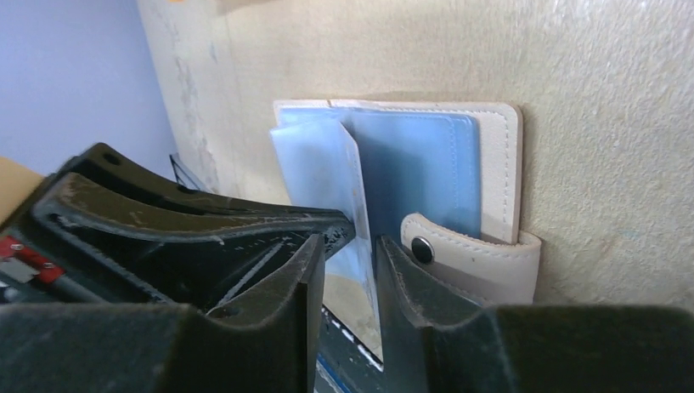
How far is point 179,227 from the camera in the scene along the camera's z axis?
0.147 metres

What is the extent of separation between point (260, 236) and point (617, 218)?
0.426 feet

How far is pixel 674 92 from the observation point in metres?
0.075

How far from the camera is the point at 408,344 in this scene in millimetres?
63

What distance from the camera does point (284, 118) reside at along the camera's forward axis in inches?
8.98

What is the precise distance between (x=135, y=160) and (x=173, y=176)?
0.070 meters

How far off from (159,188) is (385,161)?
0.329 feet

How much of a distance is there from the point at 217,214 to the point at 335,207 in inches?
2.47

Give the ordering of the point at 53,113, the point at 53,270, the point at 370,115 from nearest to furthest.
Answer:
the point at 53,270 → the point at 370,115 → the point at 53,113

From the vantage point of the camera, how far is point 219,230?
0.155m

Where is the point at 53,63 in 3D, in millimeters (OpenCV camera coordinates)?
(-432, -196, 549)

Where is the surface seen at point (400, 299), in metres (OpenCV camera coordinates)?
(0.012, 0.023, 0.081)

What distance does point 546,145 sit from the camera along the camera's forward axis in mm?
101

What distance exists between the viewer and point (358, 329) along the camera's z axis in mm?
241

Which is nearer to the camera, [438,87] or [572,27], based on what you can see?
[572,27]

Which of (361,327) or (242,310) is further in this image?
(361,327)

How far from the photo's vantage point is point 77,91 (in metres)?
0.574

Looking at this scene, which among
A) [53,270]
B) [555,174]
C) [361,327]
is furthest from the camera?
[361,327]

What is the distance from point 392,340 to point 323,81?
139 millimetres

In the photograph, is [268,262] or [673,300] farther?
[268,262]

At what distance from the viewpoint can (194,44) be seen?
0.360 m

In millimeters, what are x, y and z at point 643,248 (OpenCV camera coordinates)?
(72, 13, 88)
